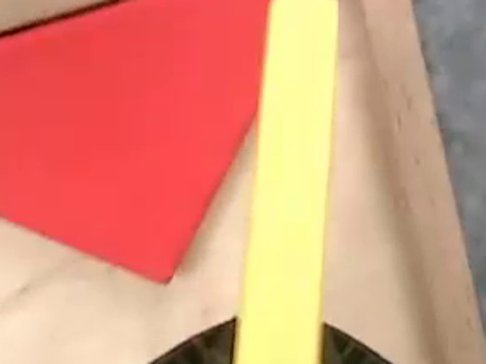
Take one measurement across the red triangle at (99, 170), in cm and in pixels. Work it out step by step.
Physical span ≈ 4.8 cm
Edges: (53, 21), (129, 268)
Apparent span = √((129 − 53)² + (268 − 21)²) = 258 px
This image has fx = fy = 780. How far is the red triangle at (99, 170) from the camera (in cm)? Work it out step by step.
Depth = focal length × physical span ÷ apparent span = 780 × 4.8 ÷ 258 = 14.5 cm
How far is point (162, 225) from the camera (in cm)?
15.1
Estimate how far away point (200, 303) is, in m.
0.165
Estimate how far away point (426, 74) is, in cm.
16.2
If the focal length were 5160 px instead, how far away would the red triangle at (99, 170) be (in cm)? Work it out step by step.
Depth = focal length × physical span ÷ apparent span = 5160 × 4.8 ÷ 258 = 96.0 cm
